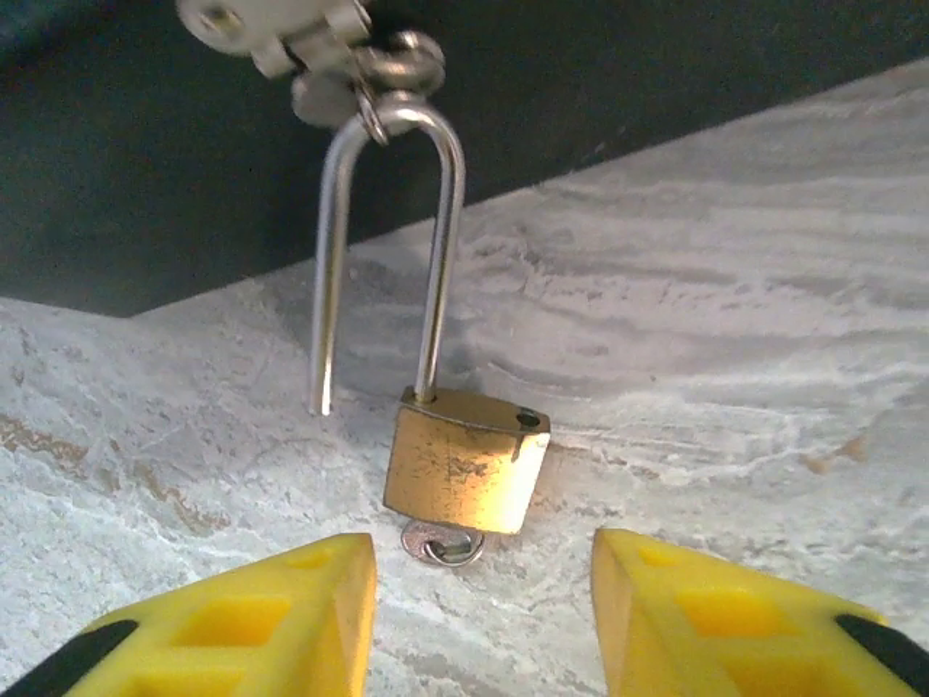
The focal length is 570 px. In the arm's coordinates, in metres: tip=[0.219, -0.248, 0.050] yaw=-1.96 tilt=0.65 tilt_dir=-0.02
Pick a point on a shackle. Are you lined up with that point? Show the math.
Shackle: pixel (404, 112)
Going straight down, the gripper lands at: (509, 540)
Offset right in the image: about -0.002 m
Offset up in the image: about 0.063 m
Image right, in the arm's axes = (cos(yaw), sin(yaw)) = (cos(-1.96), sin(-1.96)) = (-0.379, -0.925)
Image up, in the arm's axes = (-sin(yaw), cos(yaw)) = (0.925, -0.379)
Move = offset right * image right + offset up * image up = -0.002 * (-0.379, -0.925) + 0.063 * (0.925, -0.379) = (0.059, -0.022) m
Goal = tip + move = (0.219, -0.248) + (0.059, -0.022) = (0.278, -0.270) m
Distance to move = sqrt(0.059^2 + (-0.022)^2) = 0.063 m
Lined up (within 0.02 m)? 0.063 >= 0.02, so no
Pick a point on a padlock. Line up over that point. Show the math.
Padlock: pixel (469, 450)
Going straight down, the gripper lands at: (509, 540)
Offset right in the image: about -0.005 m
Offset up in the image: about 0.017 m
Image right, in the arm's axes = (cos(yaw), sin(yaw)) = (cos(-1.96), sin(-1.96)) = (-0.379, -0.925)
Image up, in the arm's axes = (-sin(yaw), cos(yaw)) = (0.925, -0.379)
Move = offset right * image right + offset up * image up = -0.005 * (-0.379, -0.925) + 0.017 * (0.925, -0.379) = (0.018, -0.002) m
Goal = tip + move = (0.219, -0.248) + (0.018, -0.002) = (0.237, -0.250) m
Distance to move = sqrt(0.018^2 + (-0.002)^2) = 0.018 m
Lined up already (within 0.02 m)? 0.018 < 0.02, so yes
